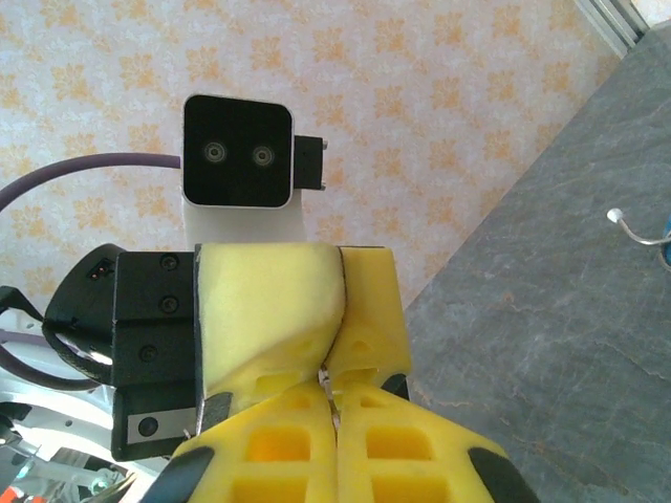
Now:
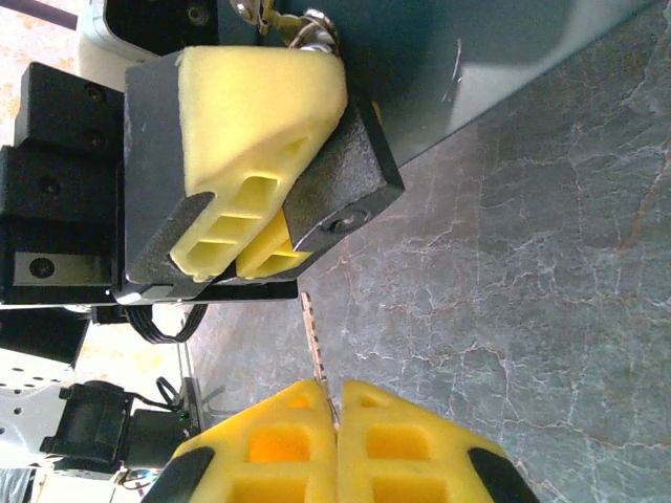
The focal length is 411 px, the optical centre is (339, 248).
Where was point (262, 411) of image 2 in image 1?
on the gripper
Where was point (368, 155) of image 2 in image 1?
moved
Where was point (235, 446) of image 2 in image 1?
on the gripper
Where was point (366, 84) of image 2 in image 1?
moved
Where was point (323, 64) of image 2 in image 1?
moved
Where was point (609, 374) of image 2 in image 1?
out of view
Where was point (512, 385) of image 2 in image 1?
out of view
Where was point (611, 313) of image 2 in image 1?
out of view
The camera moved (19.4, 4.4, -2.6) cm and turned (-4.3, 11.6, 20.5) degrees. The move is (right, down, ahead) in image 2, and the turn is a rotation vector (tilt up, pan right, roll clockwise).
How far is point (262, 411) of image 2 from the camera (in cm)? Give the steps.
Match in image 1: it moves with the camera, so can't triangulate
Estimated depth ~ 7.6 cm
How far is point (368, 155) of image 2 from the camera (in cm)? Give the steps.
Match in image 1: it moved, so can't triangulate
Estimated depth ~ 8.4 cm
